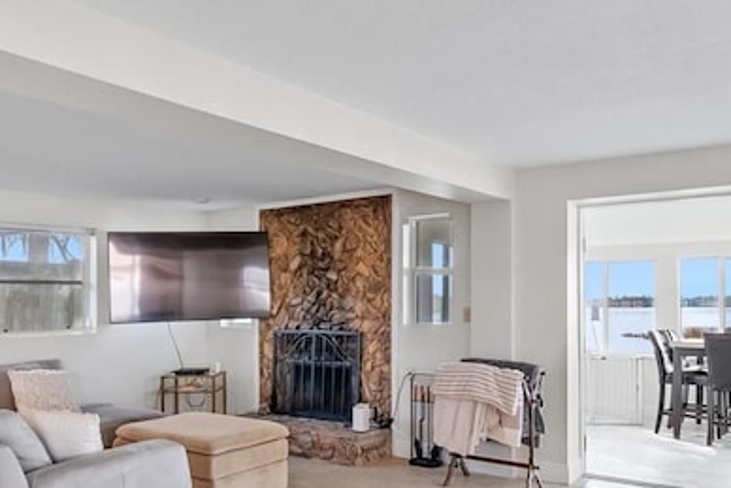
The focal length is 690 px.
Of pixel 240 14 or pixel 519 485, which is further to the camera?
pixel 519 485

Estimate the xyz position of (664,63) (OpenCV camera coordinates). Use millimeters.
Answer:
(1214, -729, 2968)

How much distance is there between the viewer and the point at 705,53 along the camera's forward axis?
287 cm

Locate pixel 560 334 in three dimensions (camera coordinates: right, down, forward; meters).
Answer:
(1.39, 0.66, 4.99)

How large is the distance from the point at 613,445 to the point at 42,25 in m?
5.67

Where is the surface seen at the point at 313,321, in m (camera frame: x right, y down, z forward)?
(-0.48, 0.72, 6.29)

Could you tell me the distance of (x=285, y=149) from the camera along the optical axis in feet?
11.2

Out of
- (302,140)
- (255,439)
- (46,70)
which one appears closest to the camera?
(46,70)

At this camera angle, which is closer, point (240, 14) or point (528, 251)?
point (240, 14)

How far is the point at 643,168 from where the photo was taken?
4.67m

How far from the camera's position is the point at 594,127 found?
397 centimetres

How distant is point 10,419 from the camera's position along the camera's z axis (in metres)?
2.73

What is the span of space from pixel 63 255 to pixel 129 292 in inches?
32.1

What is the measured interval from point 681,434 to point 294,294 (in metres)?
3.92

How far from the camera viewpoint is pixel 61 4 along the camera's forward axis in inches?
88.7

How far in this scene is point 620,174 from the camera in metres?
4.77

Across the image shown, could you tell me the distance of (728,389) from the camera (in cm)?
616

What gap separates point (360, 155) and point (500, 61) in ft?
3.13

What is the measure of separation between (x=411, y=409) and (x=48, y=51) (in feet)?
13.7

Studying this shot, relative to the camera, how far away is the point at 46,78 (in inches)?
90.8

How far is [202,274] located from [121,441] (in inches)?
73.4

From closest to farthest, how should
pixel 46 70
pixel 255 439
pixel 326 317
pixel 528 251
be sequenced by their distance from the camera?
pixel 46 70, pixel 255 439, pixel 528 251, pixel 326 317
